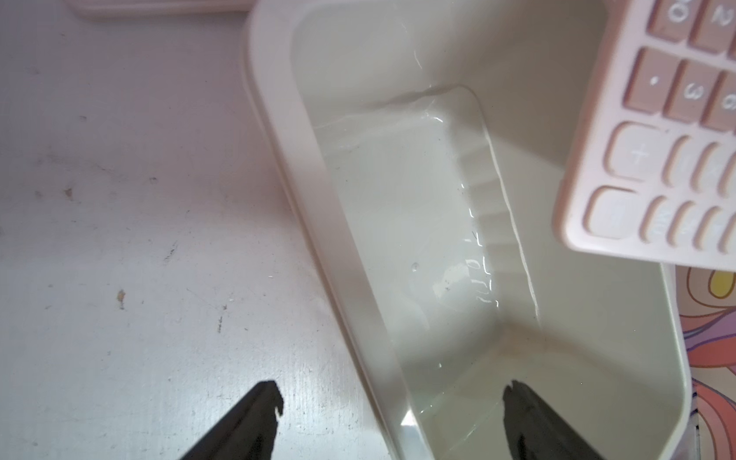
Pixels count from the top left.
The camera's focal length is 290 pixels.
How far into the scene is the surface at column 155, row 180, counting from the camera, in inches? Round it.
8
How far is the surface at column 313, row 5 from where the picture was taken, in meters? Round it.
0.10
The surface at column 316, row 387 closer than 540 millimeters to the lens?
yes
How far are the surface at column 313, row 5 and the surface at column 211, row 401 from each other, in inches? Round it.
9
